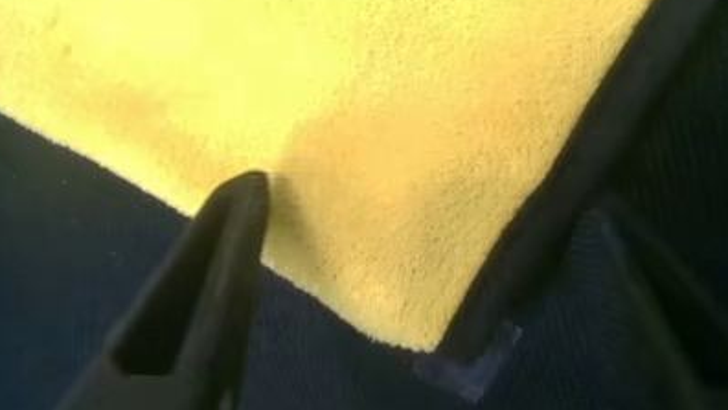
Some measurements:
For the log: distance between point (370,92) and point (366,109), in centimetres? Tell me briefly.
Straight line: 0.3 centimetres.
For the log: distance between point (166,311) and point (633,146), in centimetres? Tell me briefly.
Straight line: 8.9 centimetres.
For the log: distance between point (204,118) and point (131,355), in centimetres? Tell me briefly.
Straight line: 6.9 centimetres.
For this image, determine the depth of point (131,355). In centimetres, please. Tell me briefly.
It's roughly 8.1 centimetres from the lens.
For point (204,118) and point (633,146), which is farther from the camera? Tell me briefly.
It would be point (204,118).
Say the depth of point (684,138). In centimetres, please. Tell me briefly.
Its depth is about 11.0 centimetres.
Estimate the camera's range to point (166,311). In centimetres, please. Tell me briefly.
About 8.8 centimetres.
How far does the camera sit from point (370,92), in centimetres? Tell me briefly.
I'd say 12.4 centimetres.
